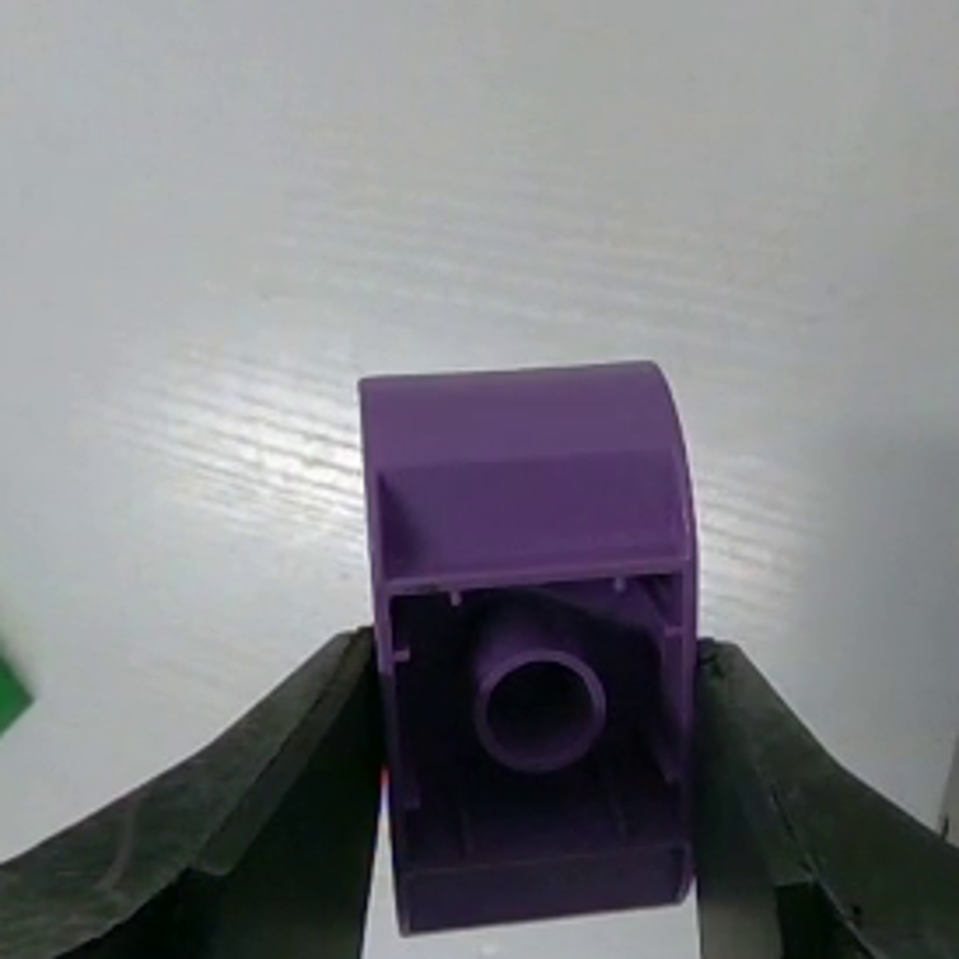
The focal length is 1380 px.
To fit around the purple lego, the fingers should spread 0.032 m.
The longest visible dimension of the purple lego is 0.060 m.
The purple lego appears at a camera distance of 0.137 m.
